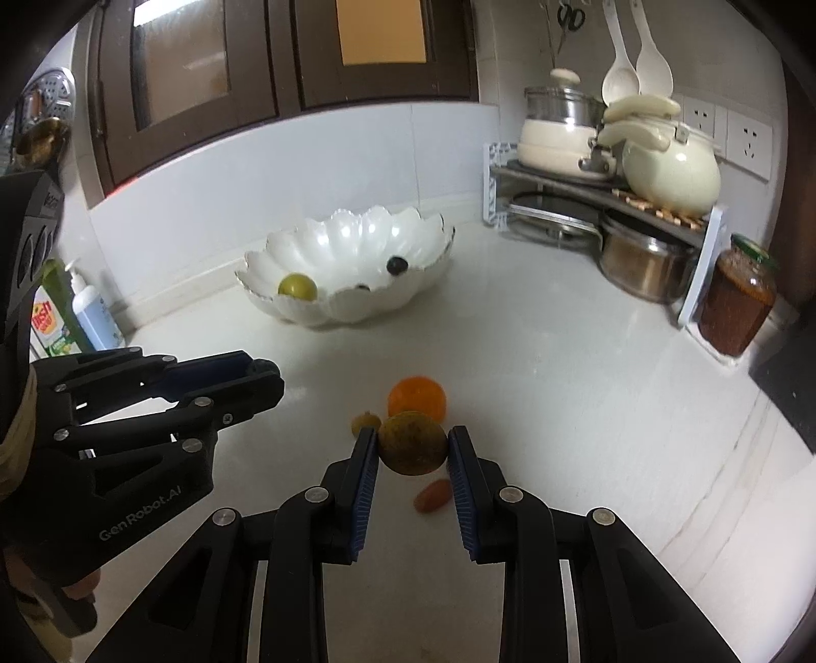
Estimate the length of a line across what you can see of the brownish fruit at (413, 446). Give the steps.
Physical size ≈ 2.5 cm
Edges: (413, 411), (413, 475)
Size in pixels = 475 − 411 = 64 px
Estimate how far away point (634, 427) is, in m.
0.22
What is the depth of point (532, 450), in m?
0.22
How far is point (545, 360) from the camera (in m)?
0.29
